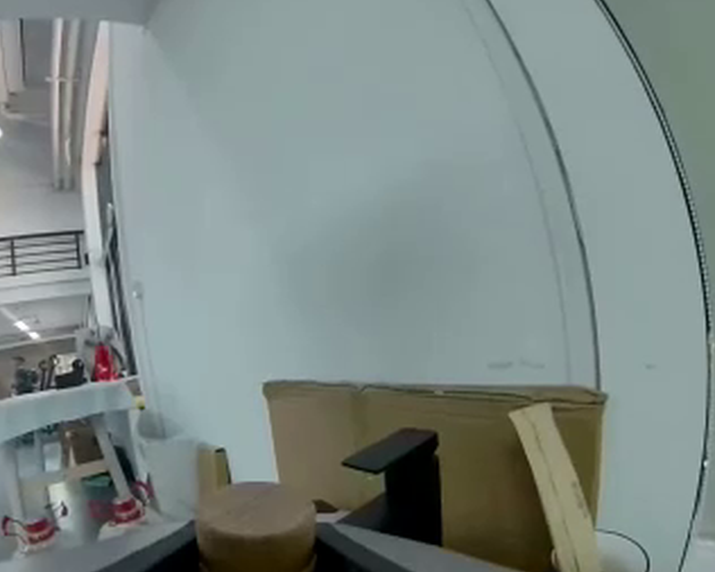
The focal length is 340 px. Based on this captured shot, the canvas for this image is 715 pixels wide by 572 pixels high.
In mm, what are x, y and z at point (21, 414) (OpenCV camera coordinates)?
(-1131, 395, 741)

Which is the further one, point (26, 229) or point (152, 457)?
point (26, 229)

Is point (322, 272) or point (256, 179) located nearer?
point (322, 272)

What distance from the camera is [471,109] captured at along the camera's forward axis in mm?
404

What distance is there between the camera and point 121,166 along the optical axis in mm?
2156

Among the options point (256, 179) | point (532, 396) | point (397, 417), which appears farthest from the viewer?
point (256, 179)

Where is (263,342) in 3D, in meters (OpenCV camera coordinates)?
(-0.213, 0.127, 0.754)

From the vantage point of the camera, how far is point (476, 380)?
0.39m

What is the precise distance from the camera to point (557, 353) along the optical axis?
1.100 feet

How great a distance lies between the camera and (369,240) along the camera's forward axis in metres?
0.52

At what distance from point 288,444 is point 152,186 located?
1.42 metres

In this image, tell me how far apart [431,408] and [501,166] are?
285 millimetres

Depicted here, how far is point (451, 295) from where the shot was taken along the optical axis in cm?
42.5

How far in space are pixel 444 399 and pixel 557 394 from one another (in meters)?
0.13

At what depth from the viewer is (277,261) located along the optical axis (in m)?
0.70

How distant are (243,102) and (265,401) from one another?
732 millimetres

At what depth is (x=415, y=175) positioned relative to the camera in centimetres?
46.3

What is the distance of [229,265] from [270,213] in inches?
9.41

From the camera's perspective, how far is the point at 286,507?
0.08 m

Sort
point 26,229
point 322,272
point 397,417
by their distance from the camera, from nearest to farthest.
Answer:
point 397,417 → point 322,272 → point 26,229

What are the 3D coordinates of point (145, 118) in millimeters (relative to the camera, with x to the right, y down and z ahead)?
(-1046, -942, 1543)

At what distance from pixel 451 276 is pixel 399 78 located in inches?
11.32

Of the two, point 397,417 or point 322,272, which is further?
point 322,272
